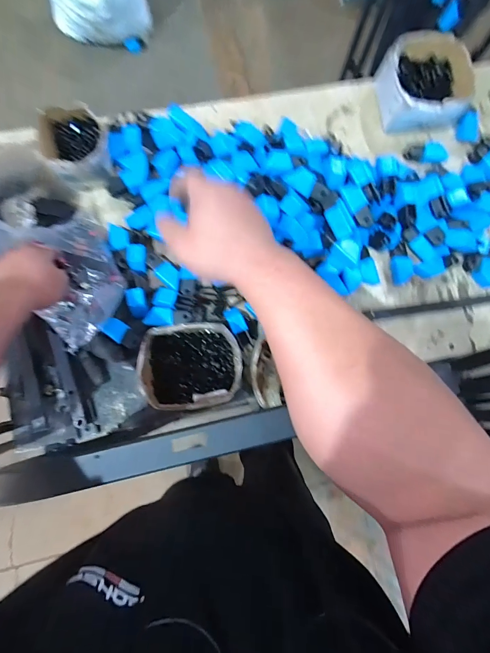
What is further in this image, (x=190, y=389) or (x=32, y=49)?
(x=32, y=49)

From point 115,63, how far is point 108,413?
1840 millimetres

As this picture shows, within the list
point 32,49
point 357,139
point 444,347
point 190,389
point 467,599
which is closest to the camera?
point 467,599

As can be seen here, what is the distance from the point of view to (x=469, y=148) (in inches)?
27.86

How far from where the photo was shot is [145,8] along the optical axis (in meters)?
1.53

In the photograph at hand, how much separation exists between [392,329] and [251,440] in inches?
18.25

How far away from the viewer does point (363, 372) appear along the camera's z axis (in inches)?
8.76

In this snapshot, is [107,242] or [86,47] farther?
[86,47]

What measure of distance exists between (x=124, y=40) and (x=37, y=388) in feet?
5.78

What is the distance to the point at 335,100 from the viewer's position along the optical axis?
0.69 meters

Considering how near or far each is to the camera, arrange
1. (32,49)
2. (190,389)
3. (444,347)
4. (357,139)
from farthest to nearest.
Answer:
(32,49) → (357,139) → (444,347) → (190,389)

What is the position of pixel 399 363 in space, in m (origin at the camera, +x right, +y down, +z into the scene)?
(0.113, 0.027, 0.236)

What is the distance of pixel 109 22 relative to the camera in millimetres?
1447

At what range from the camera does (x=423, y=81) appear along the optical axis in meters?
0.70

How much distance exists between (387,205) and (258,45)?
1624 mm

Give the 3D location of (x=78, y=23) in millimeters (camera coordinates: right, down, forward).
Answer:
(-757, -1375, 1460)

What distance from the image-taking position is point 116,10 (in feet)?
4.68

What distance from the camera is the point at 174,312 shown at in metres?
0.59

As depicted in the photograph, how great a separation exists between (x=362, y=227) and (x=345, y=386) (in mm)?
448

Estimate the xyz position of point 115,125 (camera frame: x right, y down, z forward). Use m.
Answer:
(-0.253, -0.393, 0.630)

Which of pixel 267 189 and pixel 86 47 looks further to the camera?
pixel 86 47

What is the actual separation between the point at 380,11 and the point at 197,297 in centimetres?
105.8

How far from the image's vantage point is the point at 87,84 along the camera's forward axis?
1625 millimetres
